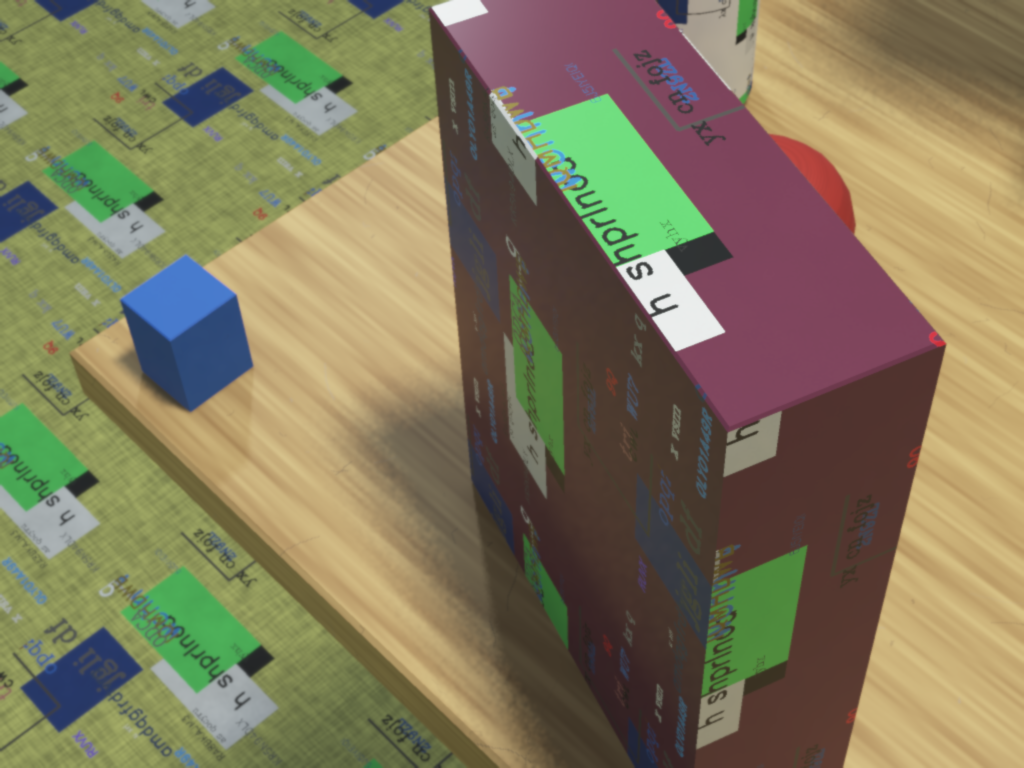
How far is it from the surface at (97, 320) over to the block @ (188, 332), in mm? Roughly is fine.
about 1283 millimetres
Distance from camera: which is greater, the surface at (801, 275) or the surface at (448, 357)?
the surface at (448, 357)
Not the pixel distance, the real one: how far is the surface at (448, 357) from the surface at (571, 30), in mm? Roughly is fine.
about 240 millimetres
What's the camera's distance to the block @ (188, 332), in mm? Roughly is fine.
about 646 millimetres
